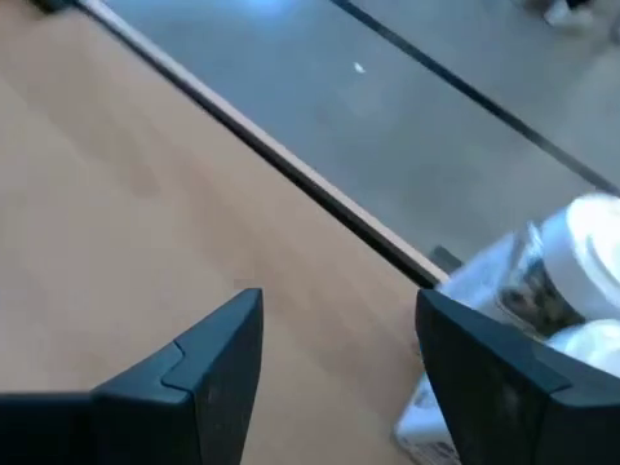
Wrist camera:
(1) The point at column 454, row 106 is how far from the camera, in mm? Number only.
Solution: 1673
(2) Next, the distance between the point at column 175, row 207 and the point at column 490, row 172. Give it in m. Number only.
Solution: 1.514
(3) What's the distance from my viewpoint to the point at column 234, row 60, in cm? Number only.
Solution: 151.2
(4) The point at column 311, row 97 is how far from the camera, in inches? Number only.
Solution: 59.7
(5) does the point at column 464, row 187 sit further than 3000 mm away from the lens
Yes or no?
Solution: no
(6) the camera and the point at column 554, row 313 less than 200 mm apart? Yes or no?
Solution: yes
